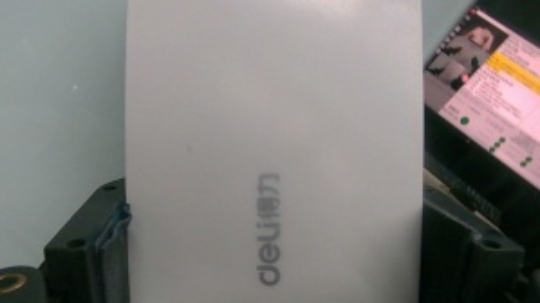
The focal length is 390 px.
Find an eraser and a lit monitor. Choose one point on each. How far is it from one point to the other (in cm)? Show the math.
Eraser: at (275, 157), depth ≈ 8.5 cm
Lit monitor: at (517, 103), depth ≈ 127.7 cm
Gap in the image plane ≈ 96.8 cm
Depth gap = 127.7 − 8.5 = 119.2 cm
Distance = √(gap in the image plane² + depth gap²) = √(96.8² + 119.2²) = 153.6 cm
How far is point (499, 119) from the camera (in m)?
1.308
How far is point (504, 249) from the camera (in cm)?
6.8
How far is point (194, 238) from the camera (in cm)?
8.6
